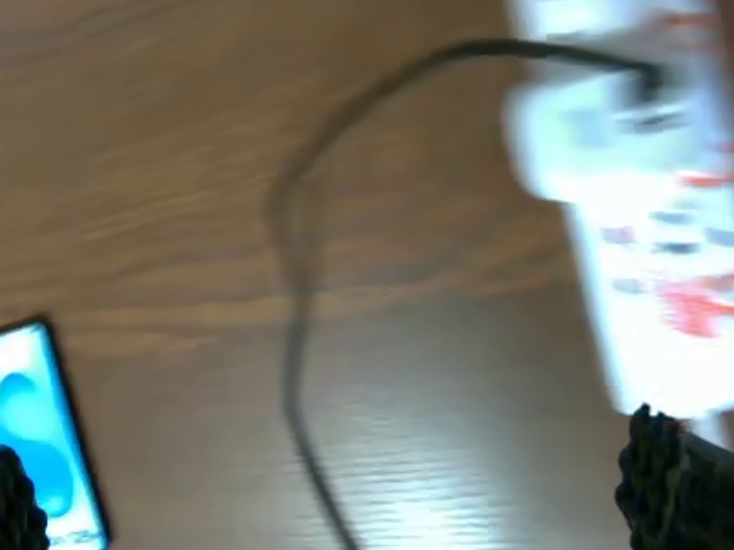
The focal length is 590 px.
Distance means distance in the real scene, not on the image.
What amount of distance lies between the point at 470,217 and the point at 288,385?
0.137 m

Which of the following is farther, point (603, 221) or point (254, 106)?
point (254, 106)

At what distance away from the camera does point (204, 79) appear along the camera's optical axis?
0.331 meters

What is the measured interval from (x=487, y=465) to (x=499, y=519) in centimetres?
2.9

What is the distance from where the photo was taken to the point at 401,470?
32.3cm

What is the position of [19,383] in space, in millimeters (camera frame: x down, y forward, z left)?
(73, 372, 232)

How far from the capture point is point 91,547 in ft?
1.220

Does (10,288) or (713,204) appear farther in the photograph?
(10,288)

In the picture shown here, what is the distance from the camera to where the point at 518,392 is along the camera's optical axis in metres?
0.305

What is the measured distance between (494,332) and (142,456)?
9.08 inches

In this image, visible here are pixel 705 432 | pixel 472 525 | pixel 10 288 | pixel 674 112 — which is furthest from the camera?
pixel 10 288

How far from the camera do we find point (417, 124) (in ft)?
1.003

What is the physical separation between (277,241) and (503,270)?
0.122 meters

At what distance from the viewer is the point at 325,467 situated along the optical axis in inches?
13.14

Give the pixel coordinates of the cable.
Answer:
[299,334]

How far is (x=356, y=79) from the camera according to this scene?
1.021 feet

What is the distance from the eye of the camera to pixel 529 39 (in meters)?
0.290

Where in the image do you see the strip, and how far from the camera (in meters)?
(660,223), 0.260 meters

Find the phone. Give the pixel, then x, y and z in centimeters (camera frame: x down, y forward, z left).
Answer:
[35,439], at (11.0, 37.3, 22.1)

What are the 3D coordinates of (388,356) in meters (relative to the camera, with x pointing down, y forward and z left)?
(0.043, 0.319, -0.011)
